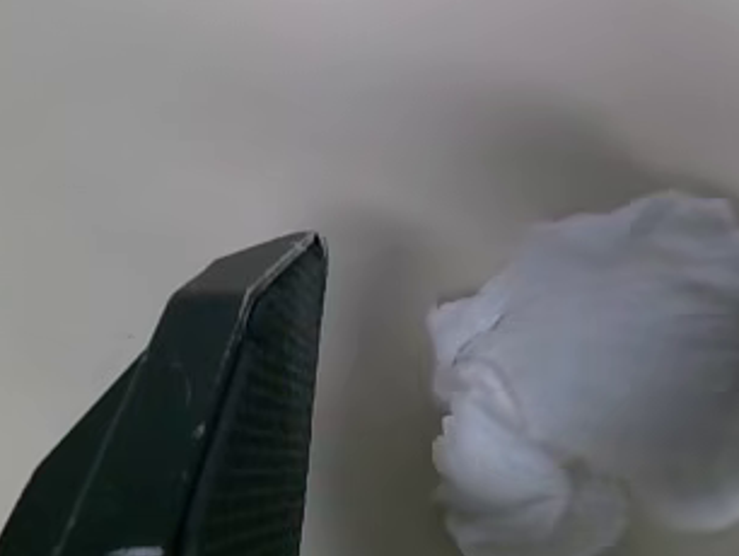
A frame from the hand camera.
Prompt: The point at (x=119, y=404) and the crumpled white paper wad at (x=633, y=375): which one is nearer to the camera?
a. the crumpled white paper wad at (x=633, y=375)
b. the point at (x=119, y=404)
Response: b

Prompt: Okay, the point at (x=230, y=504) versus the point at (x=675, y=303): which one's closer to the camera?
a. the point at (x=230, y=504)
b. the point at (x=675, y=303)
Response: a

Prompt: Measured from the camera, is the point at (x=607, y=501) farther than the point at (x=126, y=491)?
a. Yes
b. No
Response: a

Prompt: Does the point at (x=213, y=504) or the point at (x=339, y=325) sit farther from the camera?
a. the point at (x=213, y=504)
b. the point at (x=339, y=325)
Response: b

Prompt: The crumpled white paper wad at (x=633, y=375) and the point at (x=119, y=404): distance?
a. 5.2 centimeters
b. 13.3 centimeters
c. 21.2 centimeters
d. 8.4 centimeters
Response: a

